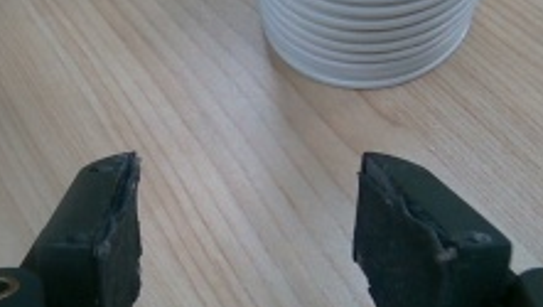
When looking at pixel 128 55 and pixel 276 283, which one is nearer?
pixel 276 283

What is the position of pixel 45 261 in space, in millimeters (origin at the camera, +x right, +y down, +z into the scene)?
(-30, 14, 67)

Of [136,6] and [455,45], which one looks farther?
[136,6]

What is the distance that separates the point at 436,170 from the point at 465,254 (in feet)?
0.34

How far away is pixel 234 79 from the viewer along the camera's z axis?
190 mm

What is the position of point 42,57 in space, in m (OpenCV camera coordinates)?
(-0.090, -0.038, 0.202)

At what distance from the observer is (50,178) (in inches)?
7.07

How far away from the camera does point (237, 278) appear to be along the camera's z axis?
160mm

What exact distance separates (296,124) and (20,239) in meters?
0.10

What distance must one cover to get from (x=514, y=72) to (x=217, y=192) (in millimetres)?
103

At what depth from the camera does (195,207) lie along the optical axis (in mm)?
171

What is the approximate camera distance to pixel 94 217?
74mm

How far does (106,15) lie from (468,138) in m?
0.14

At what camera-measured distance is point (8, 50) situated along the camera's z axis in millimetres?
205

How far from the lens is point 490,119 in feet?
0.58

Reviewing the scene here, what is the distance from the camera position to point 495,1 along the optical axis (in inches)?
7.68

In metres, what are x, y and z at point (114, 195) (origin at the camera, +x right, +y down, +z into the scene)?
(-0.025, 0.007, 0.081)

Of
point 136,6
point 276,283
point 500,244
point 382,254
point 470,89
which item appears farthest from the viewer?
point 136,6

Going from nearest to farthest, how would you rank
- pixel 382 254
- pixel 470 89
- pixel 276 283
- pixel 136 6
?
pixel 382 254
pixel 276 283
pixel 470 89
pixel 136 6

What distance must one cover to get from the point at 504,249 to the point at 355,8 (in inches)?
3.66

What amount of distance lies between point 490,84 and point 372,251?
107 millimetres

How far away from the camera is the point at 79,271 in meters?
0.07

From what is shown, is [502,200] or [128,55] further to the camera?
[128,55]
